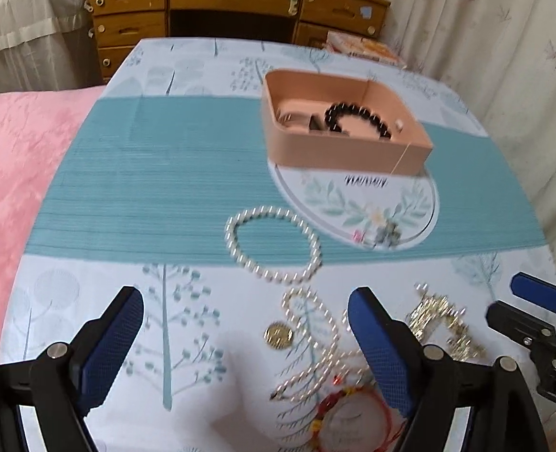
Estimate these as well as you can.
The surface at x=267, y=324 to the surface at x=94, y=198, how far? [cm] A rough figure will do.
19 centimetres

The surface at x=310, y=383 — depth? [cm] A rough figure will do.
18 centimetres

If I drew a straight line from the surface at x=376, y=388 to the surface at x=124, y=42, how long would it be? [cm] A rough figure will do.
133 centimetres

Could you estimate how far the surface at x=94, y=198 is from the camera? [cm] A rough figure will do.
23 centimetres

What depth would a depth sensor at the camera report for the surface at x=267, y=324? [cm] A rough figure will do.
20 centimetres

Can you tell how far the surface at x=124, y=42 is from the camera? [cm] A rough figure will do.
91 centimetres

